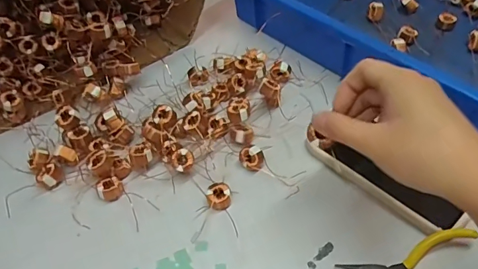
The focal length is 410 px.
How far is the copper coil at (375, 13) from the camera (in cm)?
58.0
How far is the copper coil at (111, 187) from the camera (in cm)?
41.7
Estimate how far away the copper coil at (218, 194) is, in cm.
40.6
